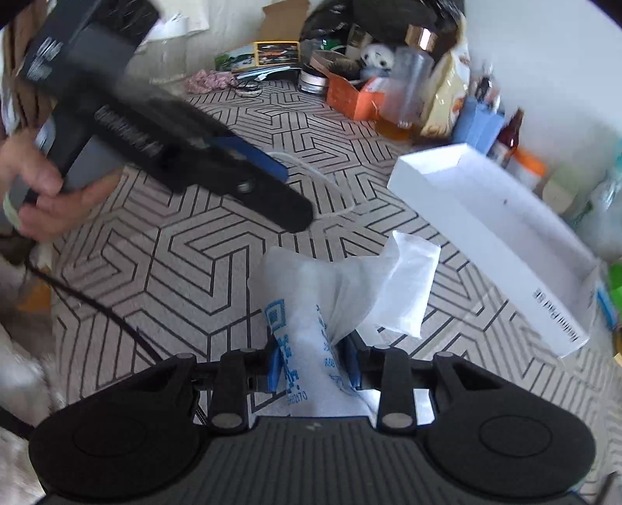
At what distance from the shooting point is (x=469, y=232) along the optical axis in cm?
25.0

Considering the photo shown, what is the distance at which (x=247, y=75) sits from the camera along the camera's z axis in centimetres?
49.0

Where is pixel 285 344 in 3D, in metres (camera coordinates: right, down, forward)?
(-0.011, 0.031, 0.114)

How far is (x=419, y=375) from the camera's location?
0.279ft

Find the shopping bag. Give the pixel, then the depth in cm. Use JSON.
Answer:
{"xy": [350, 280], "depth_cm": 13.7}

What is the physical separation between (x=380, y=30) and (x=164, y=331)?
1.703 feet

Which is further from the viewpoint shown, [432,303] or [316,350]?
[432,303]

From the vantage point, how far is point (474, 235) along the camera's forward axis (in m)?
0.247

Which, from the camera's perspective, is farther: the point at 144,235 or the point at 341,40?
the point at 341,40

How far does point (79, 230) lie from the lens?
21.7 centimetres

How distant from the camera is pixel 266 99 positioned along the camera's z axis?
453 millimetres

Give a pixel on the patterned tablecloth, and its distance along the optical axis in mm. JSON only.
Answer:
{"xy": [175, 272], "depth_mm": 209}

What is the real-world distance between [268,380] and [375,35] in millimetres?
531

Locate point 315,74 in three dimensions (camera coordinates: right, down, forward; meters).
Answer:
(0.004, -0.351, 0.443)

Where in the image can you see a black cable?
[96, 305]

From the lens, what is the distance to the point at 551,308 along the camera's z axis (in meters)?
0.197

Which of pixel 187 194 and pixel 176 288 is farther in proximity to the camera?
pixel 187 194

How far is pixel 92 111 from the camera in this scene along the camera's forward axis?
7.4cm

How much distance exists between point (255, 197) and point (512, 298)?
0.825 ft

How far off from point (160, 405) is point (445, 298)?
229 mm
